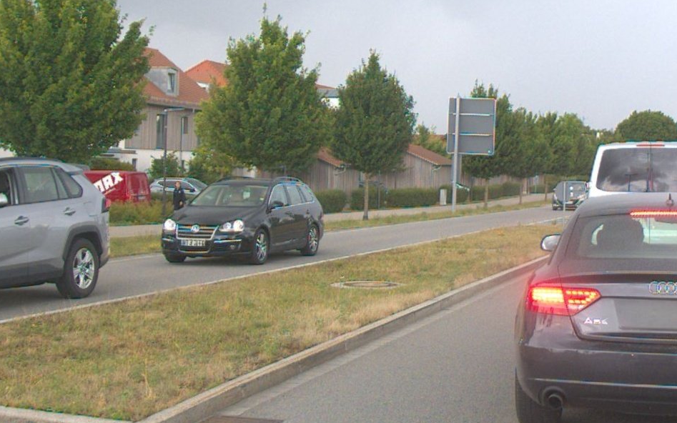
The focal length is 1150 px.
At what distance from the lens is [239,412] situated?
7789mm

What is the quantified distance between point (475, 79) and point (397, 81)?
23.6 meters

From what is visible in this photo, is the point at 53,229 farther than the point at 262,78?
No

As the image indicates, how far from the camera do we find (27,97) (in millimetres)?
26105

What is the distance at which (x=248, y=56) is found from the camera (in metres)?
38.7

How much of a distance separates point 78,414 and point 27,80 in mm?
20562

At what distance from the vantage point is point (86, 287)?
14.4 metres

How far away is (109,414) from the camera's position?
278 inches

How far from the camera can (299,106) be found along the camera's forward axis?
1510 inches

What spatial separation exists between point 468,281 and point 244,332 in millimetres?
5252

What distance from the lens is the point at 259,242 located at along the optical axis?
19944 millimetres

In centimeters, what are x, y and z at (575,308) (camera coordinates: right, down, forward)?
(128, 50, 619)

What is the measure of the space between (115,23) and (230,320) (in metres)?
17.0

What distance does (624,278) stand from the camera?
612cm

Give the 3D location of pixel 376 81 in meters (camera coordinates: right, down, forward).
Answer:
(1.64, -5.41, 50.16)

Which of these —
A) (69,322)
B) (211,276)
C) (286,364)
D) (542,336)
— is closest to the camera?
(542,336)

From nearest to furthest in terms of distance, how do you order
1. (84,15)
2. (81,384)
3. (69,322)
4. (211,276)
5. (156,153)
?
(81,384) < (69,322) < (211,276) < (84,15) < (156,153)

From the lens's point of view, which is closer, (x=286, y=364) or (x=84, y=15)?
(x=286, y=364)

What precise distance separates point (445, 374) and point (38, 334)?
147 inches

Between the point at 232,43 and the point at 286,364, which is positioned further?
the point at 232,43

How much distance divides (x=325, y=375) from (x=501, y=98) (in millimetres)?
64504

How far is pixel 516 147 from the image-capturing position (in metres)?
71.4

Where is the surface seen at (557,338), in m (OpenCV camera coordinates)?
(1.19, 0.66, 6.25)
